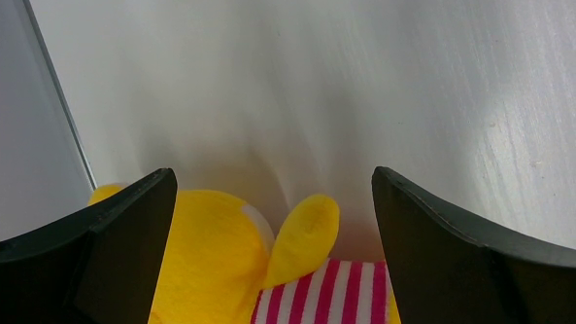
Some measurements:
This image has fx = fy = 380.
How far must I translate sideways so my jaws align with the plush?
13 millimetres to the left
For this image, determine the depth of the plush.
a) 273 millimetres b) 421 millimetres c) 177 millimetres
c
